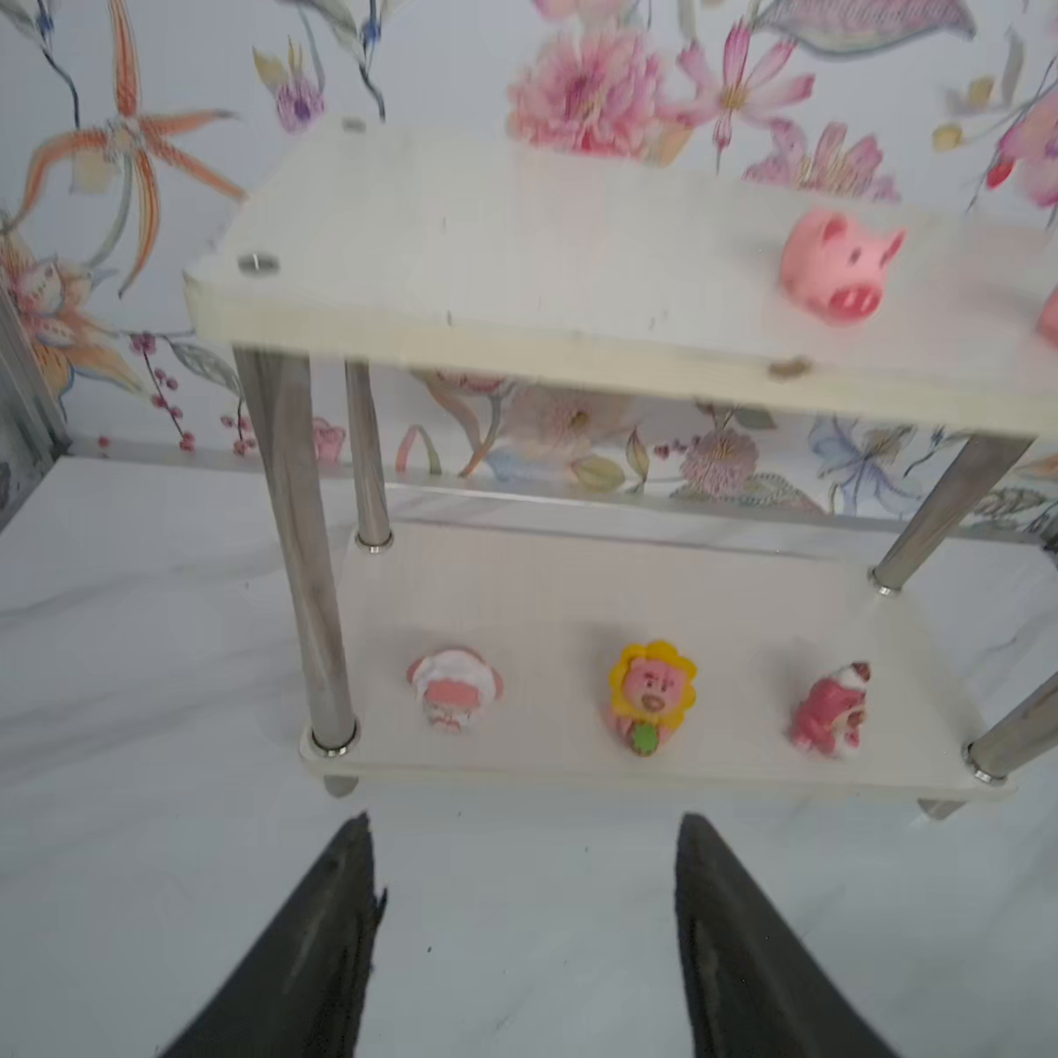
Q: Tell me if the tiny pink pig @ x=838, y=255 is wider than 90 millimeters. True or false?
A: False
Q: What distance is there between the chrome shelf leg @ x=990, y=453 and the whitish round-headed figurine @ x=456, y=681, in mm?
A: About 412 millimeters
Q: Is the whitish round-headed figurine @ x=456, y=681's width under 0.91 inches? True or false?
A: False
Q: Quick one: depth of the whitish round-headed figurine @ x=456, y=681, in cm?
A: About 35 centimeters
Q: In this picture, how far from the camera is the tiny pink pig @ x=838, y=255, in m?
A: About 0.20 meters
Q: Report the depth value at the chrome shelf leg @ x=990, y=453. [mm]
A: About 433 millimeters
